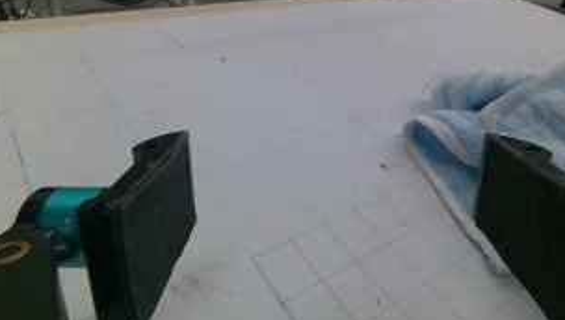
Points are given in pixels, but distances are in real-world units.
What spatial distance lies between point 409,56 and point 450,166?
0.530 ft

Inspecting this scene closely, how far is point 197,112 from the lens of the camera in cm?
25.4

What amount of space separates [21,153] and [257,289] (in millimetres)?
141

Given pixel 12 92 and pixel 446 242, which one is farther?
pixel 12 92

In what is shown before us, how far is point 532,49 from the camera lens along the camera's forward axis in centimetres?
42.6

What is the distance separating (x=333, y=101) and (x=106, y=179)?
15.7cm

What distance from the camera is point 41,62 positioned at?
279mm

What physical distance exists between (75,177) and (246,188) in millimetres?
83

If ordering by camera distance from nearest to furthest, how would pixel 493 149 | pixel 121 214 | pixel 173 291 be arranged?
pixel 121 214 → pixel 493 149 → pixel 173 291

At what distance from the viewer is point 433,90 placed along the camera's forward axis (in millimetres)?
297

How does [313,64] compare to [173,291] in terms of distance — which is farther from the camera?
[313,64]

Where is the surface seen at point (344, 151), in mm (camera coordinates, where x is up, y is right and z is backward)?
(5, 37, -241)

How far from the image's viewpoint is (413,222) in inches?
7.96

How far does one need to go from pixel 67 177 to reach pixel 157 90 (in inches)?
3.59

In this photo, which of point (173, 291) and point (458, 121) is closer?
point (173, 291)

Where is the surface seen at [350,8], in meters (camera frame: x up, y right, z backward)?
(0.175, 0.079, -0.454)

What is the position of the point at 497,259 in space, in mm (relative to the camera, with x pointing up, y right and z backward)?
(-47, 101, -188)

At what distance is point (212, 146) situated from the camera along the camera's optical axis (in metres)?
0.231

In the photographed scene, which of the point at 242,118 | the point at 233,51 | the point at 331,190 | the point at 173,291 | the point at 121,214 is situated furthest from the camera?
the point at 233,51

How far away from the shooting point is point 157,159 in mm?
84

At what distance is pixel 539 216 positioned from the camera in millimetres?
79

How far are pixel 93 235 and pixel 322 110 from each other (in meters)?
0.219

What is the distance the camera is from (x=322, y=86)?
11.84 inches
